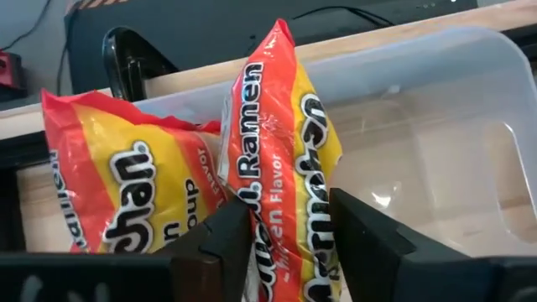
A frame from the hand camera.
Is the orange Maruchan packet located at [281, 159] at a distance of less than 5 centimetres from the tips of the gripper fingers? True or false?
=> true
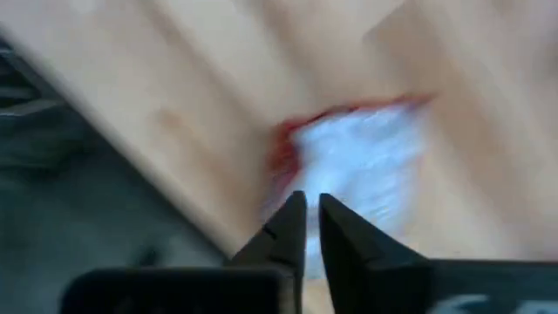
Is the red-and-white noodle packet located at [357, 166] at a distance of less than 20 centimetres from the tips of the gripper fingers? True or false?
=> true
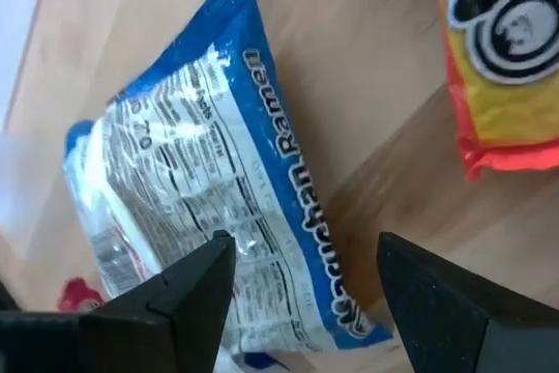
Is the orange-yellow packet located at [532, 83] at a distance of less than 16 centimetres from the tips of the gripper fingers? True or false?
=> true
